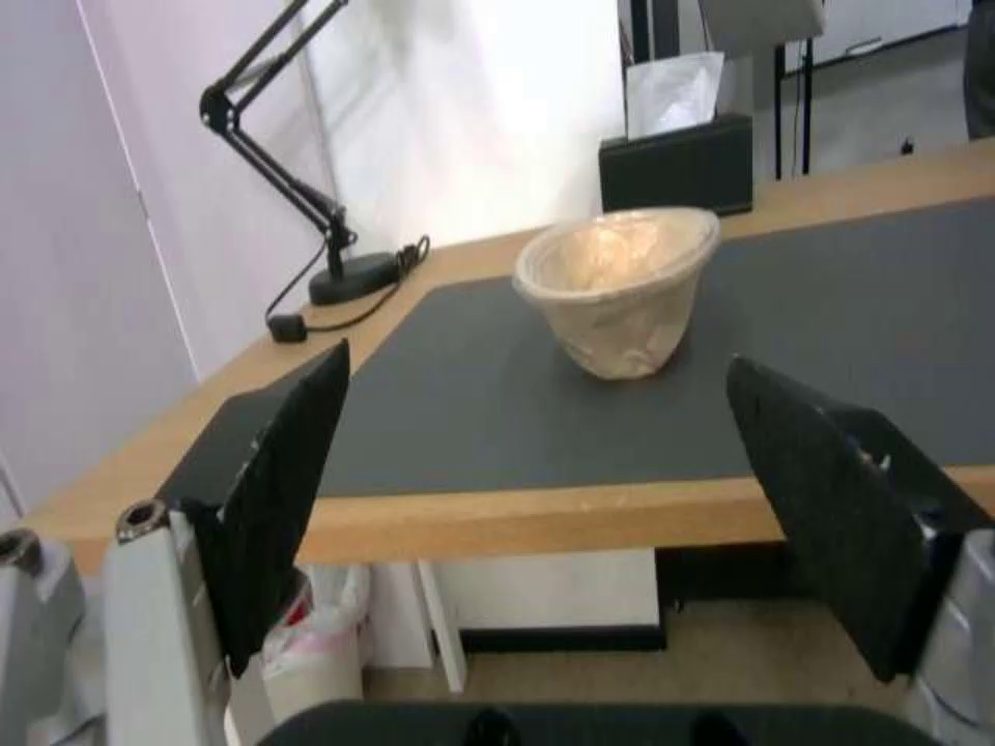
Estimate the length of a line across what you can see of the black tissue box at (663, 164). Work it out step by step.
True span ≈ 19.6 cm
Endpoints: (599, 164), (751, 164)
Apparent span = 751 − 599 = 152 px
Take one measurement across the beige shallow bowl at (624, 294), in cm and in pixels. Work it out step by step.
True span ≈ 11.2 cm
Endpoints: (529, 301), (696, 289)
Apparent span = √((696 − 529)² + (301 − 289)²) = 167 px
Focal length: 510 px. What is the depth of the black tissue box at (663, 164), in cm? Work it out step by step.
Depth = focal length × true span / apparent span = 510 × 19.6 / 152 = 65.8 cm
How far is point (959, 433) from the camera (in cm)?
25.9
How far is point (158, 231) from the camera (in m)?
1.019
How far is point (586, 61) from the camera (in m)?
0.806
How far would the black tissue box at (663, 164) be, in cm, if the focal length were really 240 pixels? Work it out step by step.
Depth = focal length × true span / apparent span = 240 × 19.6 / 152 = 30.9 cm
